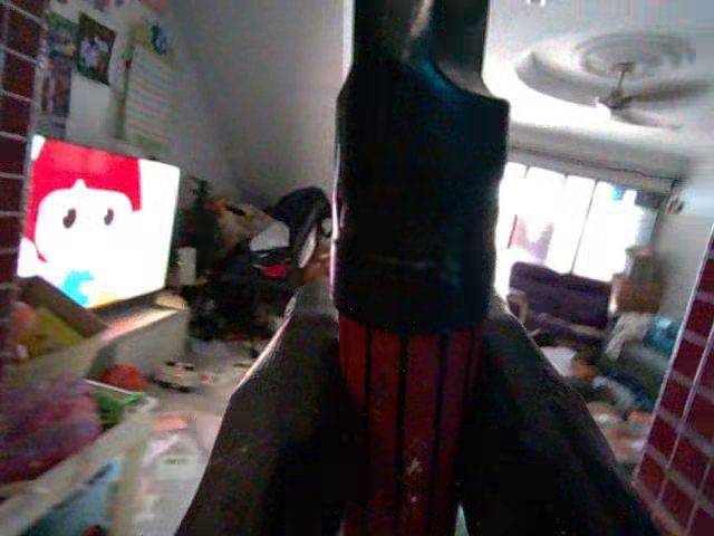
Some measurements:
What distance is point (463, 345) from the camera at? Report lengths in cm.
Close to 6.2 cm.
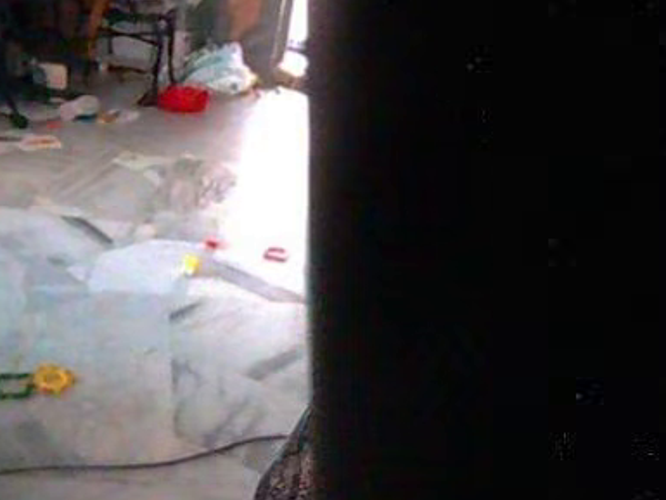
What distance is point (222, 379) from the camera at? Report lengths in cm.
Close to 134.6 cm.
